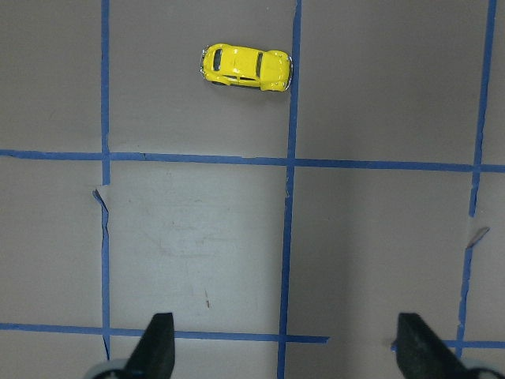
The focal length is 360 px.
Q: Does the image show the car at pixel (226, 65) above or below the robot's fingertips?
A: above
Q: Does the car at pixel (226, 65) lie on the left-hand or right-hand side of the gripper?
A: left
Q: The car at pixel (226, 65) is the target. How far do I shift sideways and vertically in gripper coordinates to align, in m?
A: left by 0.046 m, up by 0.177 m
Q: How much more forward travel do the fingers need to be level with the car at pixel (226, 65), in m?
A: about 0.294 m
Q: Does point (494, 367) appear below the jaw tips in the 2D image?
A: yes
